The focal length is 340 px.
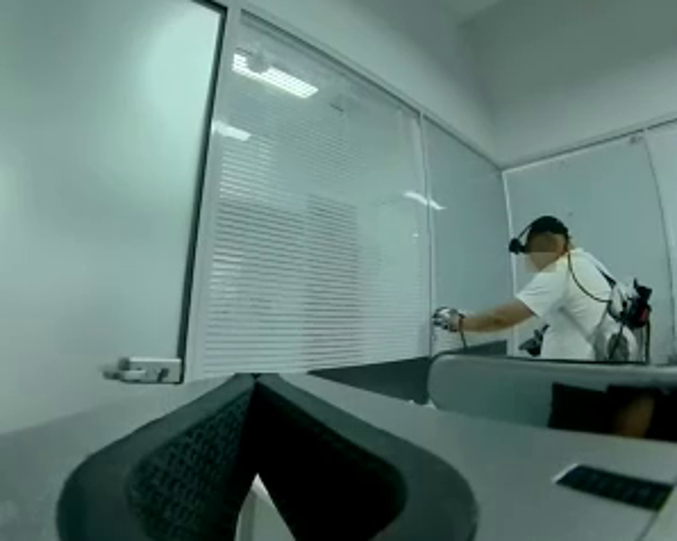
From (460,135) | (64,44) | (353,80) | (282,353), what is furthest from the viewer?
(460,135)

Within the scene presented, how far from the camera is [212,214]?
100.1 cm

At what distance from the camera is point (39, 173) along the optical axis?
656 mm

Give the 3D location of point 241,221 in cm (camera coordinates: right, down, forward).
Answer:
(-31.5, -15.8, 109.4)

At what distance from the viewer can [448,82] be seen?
223.9 centimetres

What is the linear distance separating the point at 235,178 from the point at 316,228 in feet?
1.280

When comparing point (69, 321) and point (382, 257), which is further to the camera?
point (382, 257)

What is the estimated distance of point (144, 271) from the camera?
2.874 ft

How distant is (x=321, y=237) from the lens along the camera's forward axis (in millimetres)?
1345

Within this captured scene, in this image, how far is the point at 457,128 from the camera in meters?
2.226

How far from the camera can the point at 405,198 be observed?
5.779 ft

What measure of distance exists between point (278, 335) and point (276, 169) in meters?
0.596

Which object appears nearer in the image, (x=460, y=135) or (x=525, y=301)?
(x=525, y=301)

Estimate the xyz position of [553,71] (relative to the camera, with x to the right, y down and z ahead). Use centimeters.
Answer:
(177.7, -145.0, 234.7)

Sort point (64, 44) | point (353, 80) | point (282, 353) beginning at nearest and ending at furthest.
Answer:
point (64, 44) < point (282, 353) < point (353, 80)

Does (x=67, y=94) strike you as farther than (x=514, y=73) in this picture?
No

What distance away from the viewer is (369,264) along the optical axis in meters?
1.537

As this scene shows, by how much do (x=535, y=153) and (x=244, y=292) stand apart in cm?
254.2

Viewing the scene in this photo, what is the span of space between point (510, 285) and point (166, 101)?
2.642 meters

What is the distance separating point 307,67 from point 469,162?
1432 millimetres

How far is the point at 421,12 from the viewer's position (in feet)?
7.000

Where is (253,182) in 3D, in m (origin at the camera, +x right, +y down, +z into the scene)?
(-0.287, -0.300, 1.128)

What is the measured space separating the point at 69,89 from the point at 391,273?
148.1 centimetres
